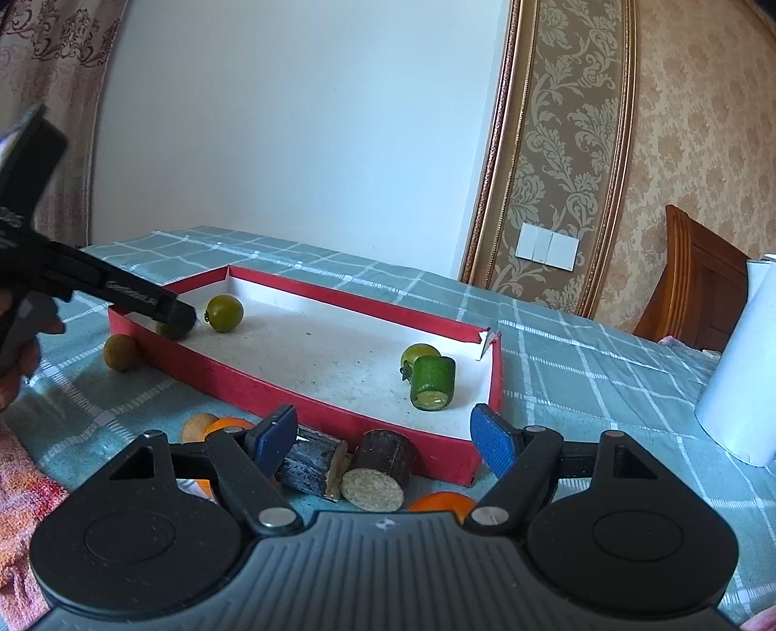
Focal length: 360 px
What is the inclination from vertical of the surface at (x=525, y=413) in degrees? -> 90
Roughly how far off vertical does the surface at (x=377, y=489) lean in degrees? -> 3
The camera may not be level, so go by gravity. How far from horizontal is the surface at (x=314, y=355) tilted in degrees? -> 1
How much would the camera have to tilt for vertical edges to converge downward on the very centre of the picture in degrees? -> 70
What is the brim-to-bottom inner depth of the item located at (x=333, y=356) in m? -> 0.032
